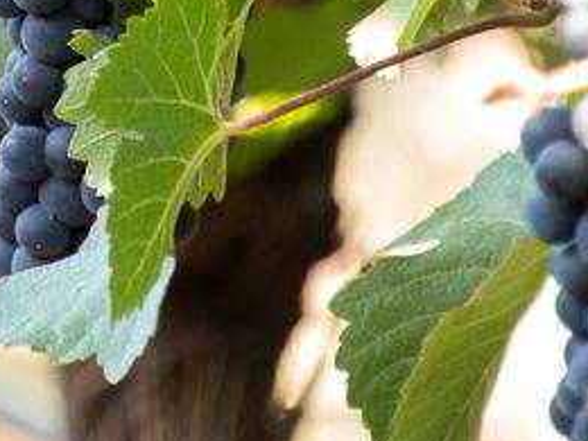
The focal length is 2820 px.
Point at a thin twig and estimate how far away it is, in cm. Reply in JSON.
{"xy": [390, 64], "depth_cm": 63.7}
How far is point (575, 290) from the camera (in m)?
0.582
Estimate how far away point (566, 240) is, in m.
0.579
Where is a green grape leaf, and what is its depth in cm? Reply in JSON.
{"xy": [161, 125], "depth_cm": 62.0}
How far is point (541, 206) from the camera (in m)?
0.575
